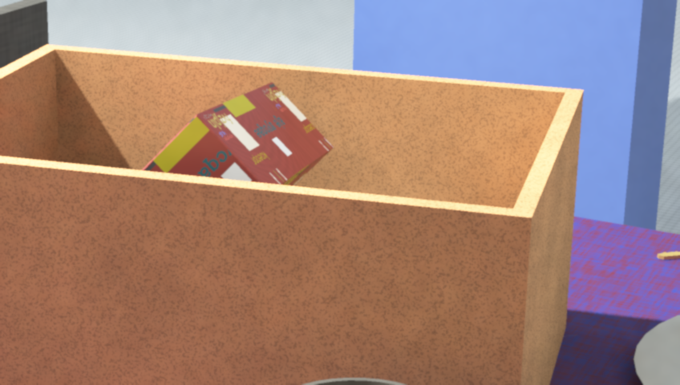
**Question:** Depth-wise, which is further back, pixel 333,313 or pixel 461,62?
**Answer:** Pixel 461,62, I'd say.

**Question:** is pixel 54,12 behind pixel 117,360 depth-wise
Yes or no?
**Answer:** yes

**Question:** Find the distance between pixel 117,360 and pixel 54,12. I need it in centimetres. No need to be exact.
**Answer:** That's roughly 414 cm.

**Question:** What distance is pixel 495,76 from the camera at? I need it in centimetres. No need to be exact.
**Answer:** Its depth is about 262 cm.

